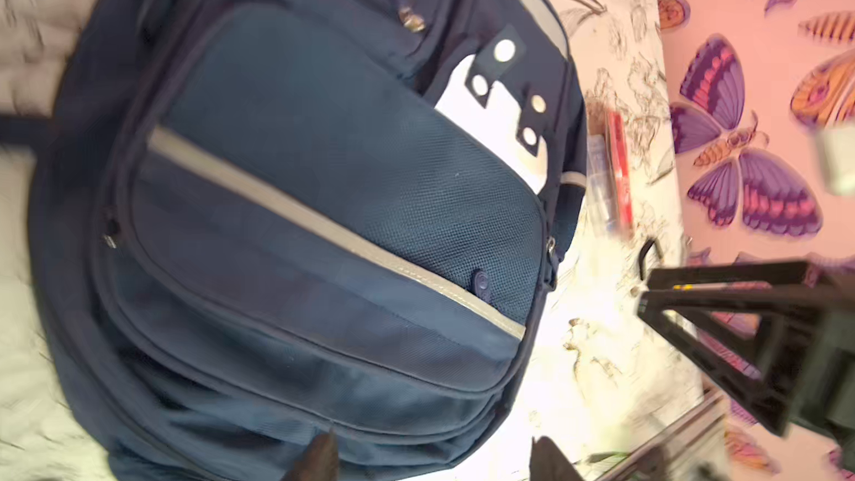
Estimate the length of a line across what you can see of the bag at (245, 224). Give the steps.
Real span ≈ 37.5 cm
Opposite edges: (28, 224), (575, 224)
Span in the image = 575 - 28 = 547 px
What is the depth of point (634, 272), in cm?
53.6
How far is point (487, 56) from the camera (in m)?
0.281
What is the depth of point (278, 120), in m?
0.195
